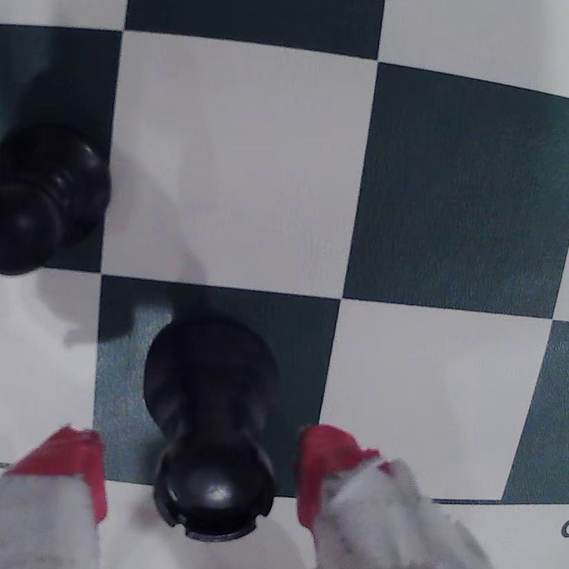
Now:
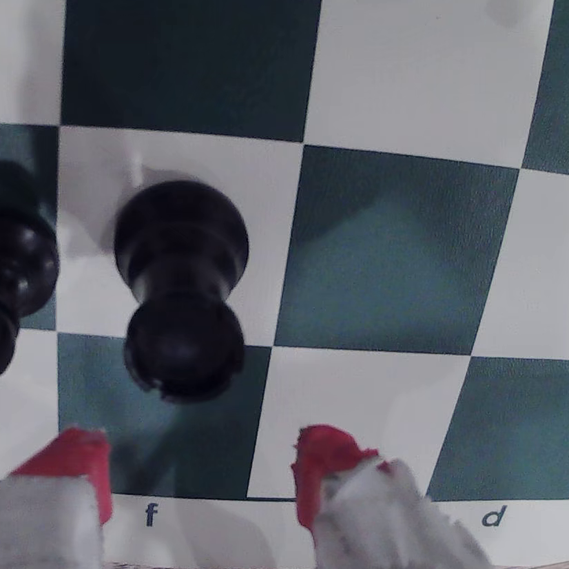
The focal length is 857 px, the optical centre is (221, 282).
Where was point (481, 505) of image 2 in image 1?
[561, 510]
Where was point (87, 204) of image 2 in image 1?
[145, 122]
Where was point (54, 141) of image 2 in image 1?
[116, 49]
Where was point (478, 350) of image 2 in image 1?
[559, 314]
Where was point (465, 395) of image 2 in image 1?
[546, 368]
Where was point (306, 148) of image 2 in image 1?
[380, 66]
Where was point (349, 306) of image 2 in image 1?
[426, 253]
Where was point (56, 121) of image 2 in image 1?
[120, 26]
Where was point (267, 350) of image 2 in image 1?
[335, 304]
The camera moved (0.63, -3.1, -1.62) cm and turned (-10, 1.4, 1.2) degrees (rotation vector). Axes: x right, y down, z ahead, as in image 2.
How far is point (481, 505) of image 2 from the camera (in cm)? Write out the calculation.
Match in image 1: (561, 510)
Lens distortion: too large to triangulate
Depth by eye ≈ 16.7 cm
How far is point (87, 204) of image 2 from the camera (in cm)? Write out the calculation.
Match in image 1: (145, 122)
Lens distortion: small
Without the rotation = (145, 122) rotated by (10, -1.4, -1.2) degrees = (114, -38)
Disparity in y = -38 − 204 = -242 px
Pixels from centre = -38 − 282 = -320 px
Depth = (focal length × move down − pixels from centre × move ahead) / disparity = (857 × (-3.1) − (-320) × (-1.62)) / (-242) = (-2656.7 − 518.4) / (-242) = -3175.1 / (-242) = 13.1 cm
